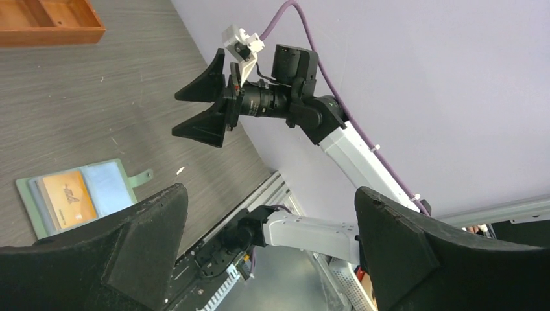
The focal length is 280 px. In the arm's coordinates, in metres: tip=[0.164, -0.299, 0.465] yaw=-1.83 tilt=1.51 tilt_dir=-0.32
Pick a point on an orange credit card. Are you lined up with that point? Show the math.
Orange credit card: at (65, 188)
Spot straight below the gripper: (39, 289)
Gap right in the image: about -0.030 m (measured in the arm's xy plane; from this camera angle, the point appears right of the landing spot)
Gap up in the image: about 0.143 m
Image right, in the arm's axes = (cos(yaw), sin(yaw)) = (cos(-1.83), sin(-1.83)) = (-0.256, -0.967)
Image up, in the arm's axes = (-sin(yaw), cos(yaw)) = (0.967, -0.256)
Move = gap right * image right + gap up * image up = -0.030 * (-0.256, -0.967) + 0.143 * (0.967, -0.256) = (0.146, -0.008) m
Target = tip + move = (0.164, -0.299) + (0.146, -0.008) = (0.310, -0.307) m
Distance to move = sqrt(0.146^2 + (-0.008)^2) = 0.146 m
Lined up (within 0.02 m)? 0.146 >= 0.02, so no
